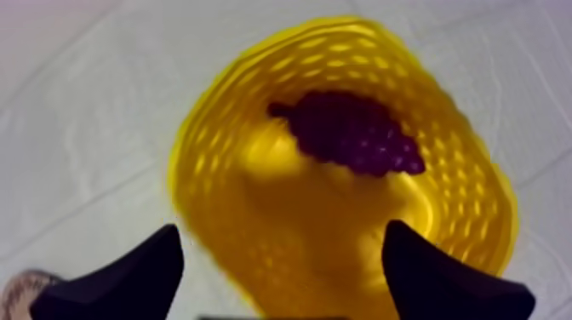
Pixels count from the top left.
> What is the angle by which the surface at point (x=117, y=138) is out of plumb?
~90 degrees
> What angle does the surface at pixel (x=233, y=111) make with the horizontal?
~85 degrees
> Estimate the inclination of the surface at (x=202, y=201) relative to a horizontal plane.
~81 degrees
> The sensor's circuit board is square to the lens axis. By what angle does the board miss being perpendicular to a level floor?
~83 degrees
